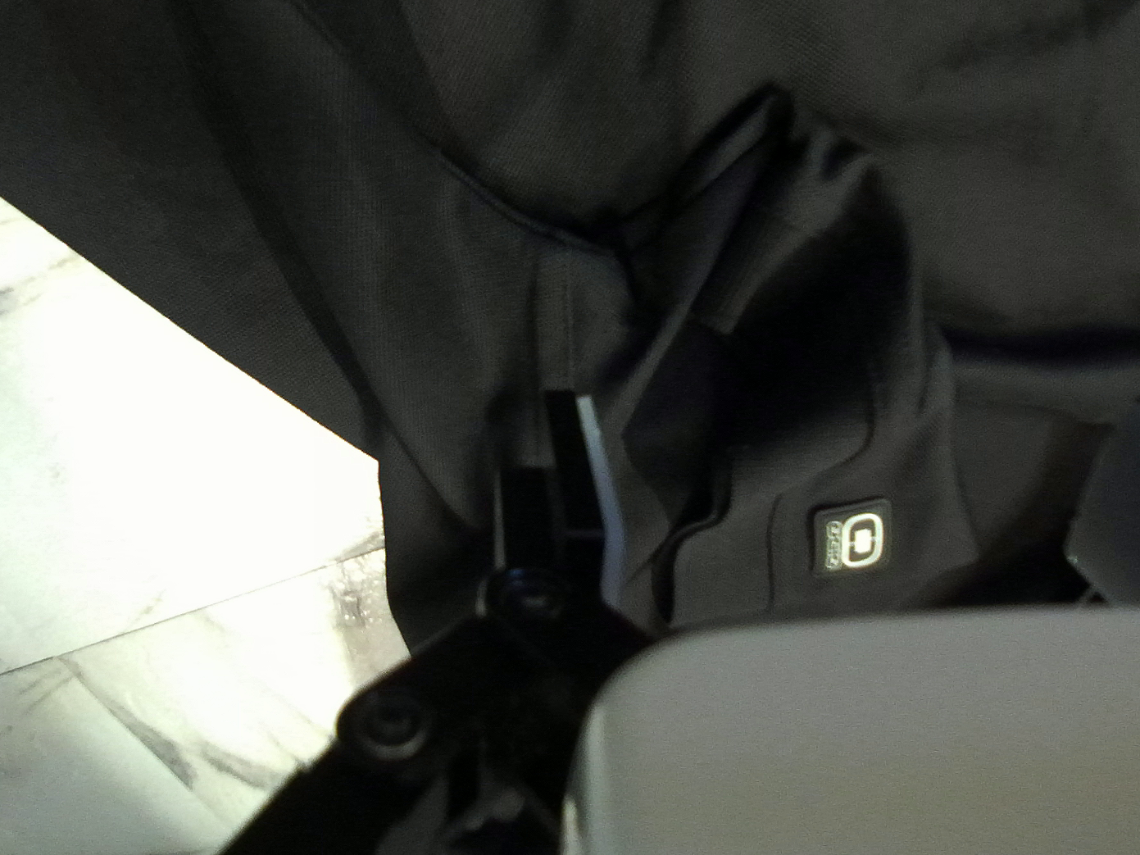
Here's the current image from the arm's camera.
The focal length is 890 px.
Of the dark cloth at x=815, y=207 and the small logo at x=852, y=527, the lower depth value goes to the dark cloth.
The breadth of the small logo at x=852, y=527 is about 21 mm.
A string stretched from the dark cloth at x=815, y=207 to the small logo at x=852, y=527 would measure 95 mm.
